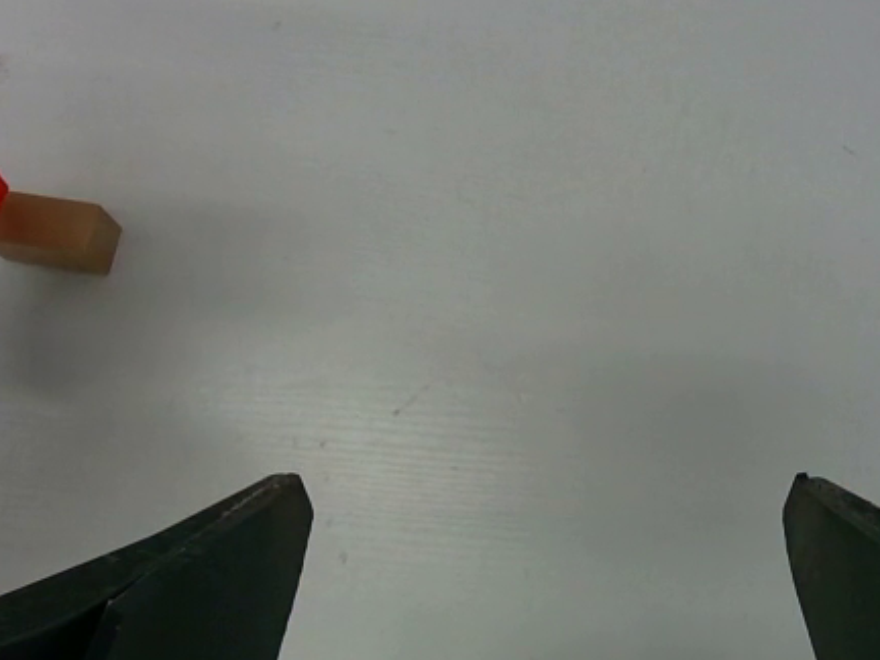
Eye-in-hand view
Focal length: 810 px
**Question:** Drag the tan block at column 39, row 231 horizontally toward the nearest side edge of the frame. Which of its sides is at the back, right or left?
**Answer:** right

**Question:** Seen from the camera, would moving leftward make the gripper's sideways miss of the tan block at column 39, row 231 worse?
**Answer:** no

